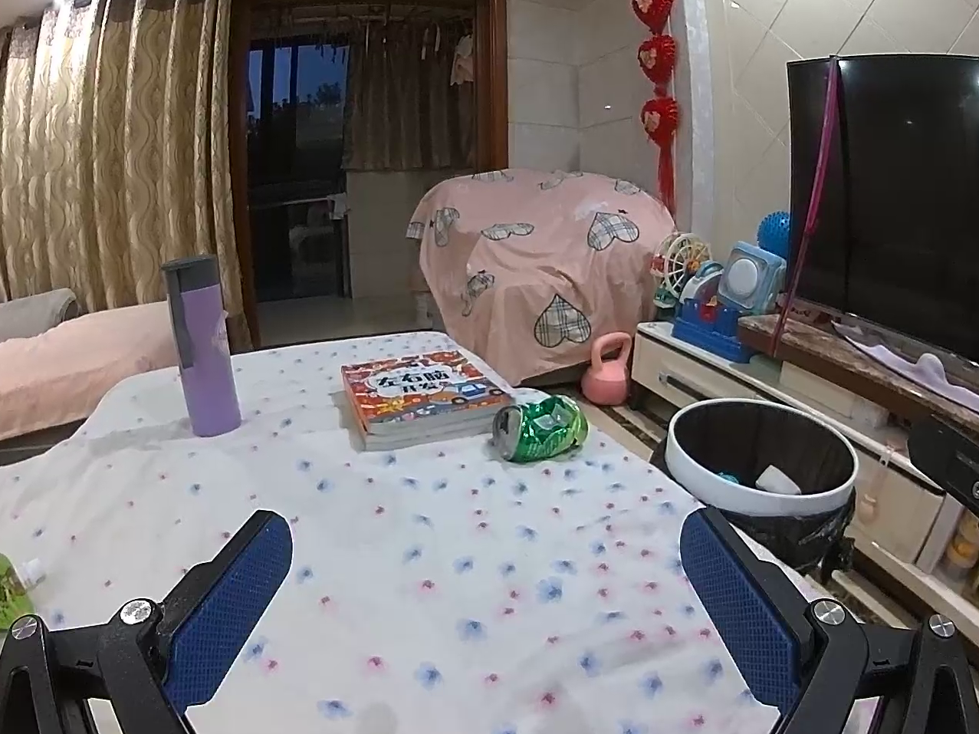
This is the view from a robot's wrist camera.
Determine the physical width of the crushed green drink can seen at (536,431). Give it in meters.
0.09 m
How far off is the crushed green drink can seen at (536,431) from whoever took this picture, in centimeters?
Looks like 43 cm.
